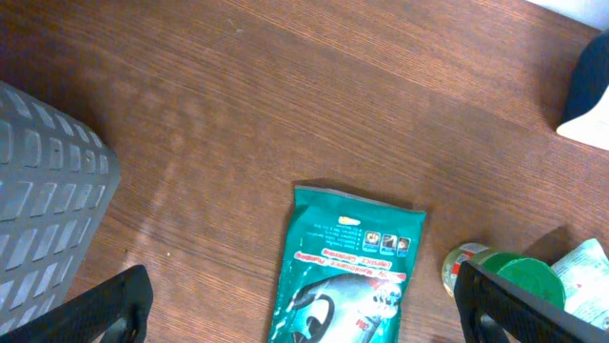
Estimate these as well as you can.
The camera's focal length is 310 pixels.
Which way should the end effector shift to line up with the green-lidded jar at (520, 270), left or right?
The answer is right.
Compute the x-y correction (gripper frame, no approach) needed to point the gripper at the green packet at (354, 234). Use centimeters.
In the gripper's frame, pointing the fingers straight at the green packet at (354, 234) calls for a shift of 5.0 centimeters right and 12.2 centimeters down.
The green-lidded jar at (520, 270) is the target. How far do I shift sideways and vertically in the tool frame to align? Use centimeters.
The gripper should go 18.1 centimeters right and 11.5 centimeters down.
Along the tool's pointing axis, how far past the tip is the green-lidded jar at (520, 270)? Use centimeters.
About 12.4 centimeters along the axis.
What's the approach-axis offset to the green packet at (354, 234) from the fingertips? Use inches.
That'd be 7.2 inches.
